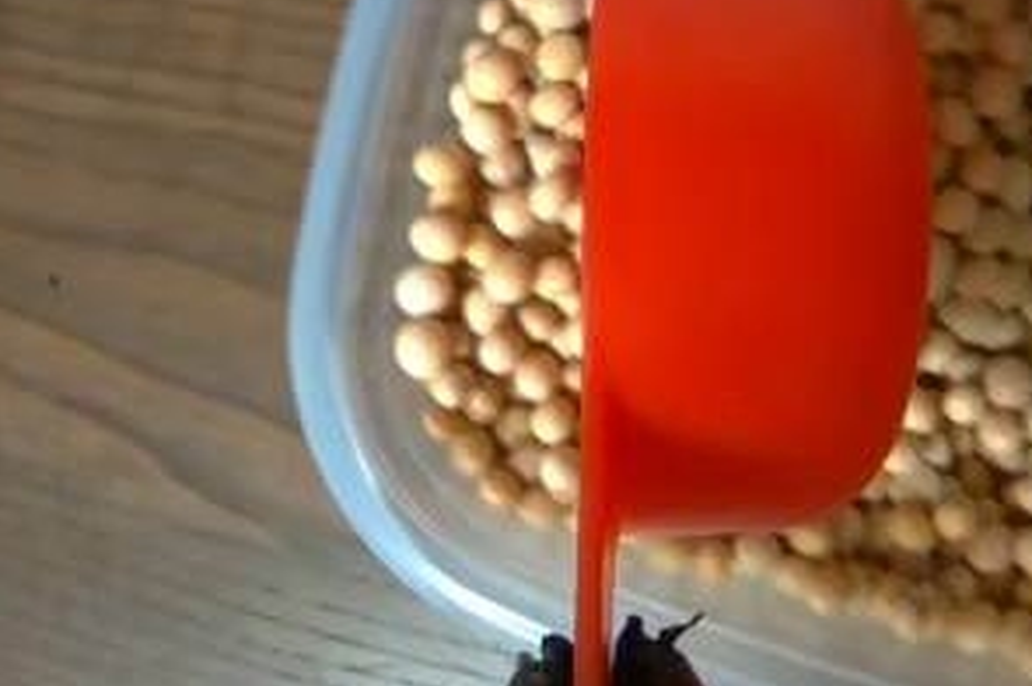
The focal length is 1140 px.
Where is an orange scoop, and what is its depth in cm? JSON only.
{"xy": [757, 176], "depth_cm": 9.5}
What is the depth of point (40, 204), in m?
0.247
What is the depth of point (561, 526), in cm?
15.1
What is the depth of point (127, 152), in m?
0.240
